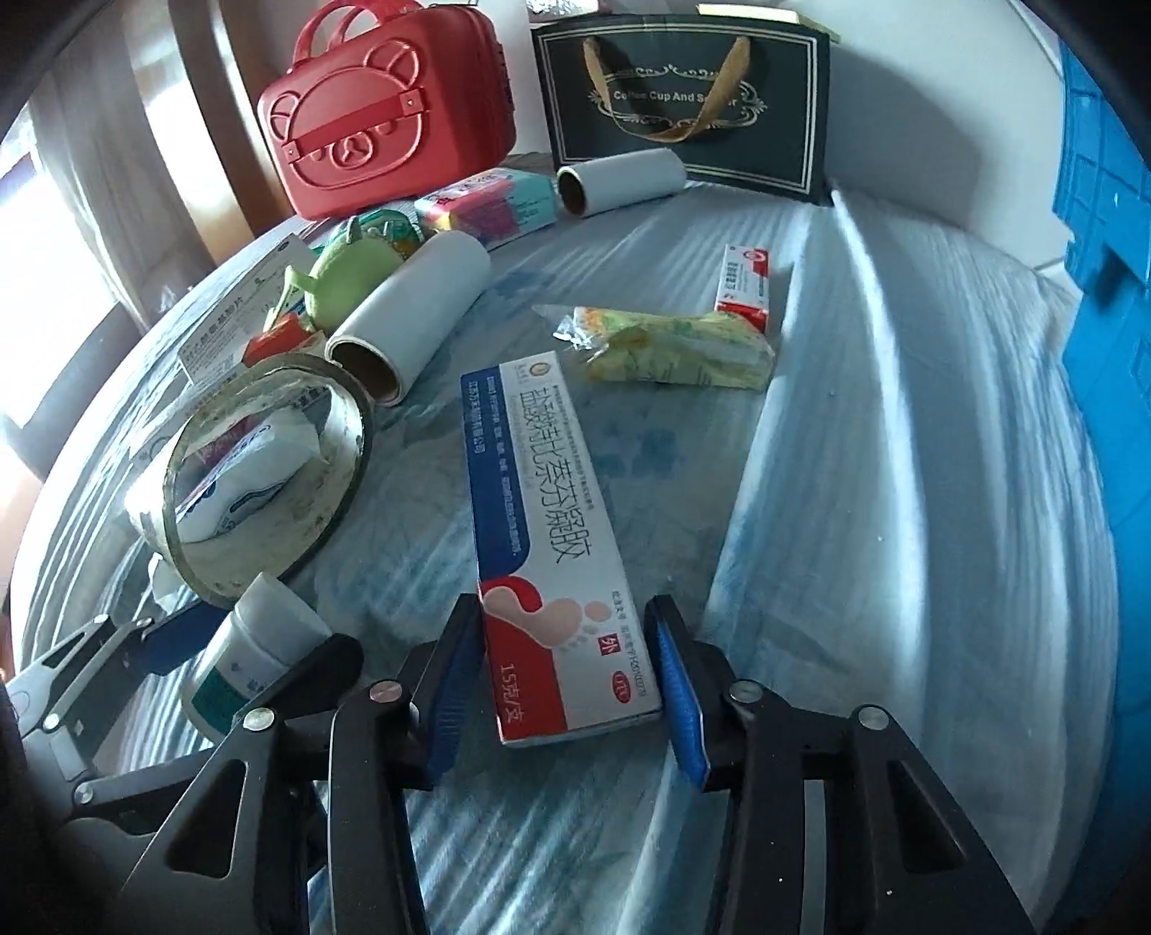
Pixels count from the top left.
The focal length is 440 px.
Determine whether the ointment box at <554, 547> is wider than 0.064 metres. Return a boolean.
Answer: false
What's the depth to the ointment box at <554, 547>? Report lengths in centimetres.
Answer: 11.9 centimetres
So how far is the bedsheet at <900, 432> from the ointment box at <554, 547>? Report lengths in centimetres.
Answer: 13.1 centimetres
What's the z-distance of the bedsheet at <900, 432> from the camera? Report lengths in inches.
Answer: 5.0 inches
